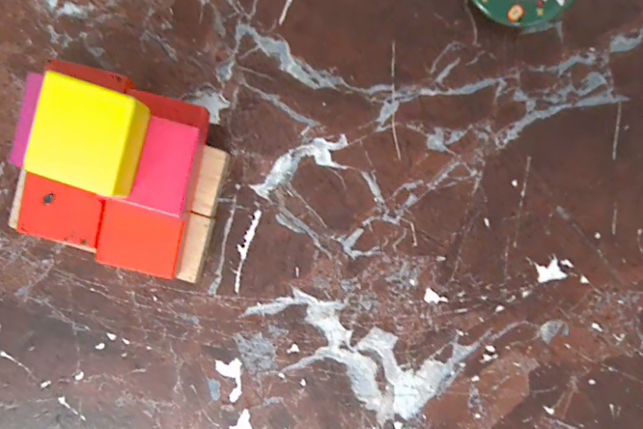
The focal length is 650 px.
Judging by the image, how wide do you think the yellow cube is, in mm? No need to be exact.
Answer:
33 millimetres
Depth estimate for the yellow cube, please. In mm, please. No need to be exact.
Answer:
202 millimetres
